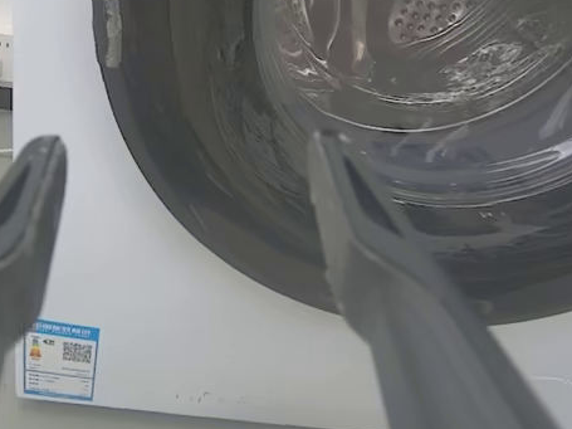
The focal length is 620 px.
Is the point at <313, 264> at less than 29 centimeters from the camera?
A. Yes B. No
B.
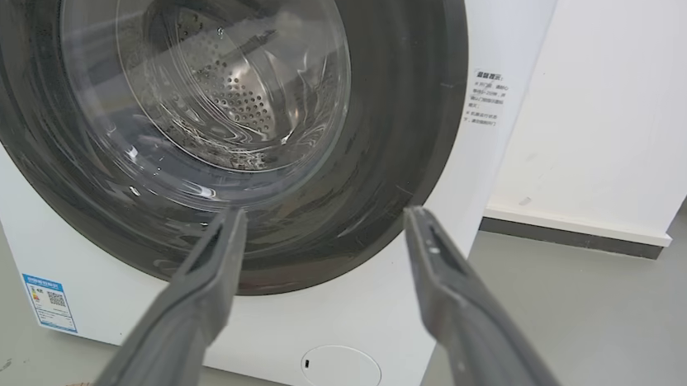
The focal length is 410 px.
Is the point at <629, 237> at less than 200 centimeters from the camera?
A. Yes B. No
A.
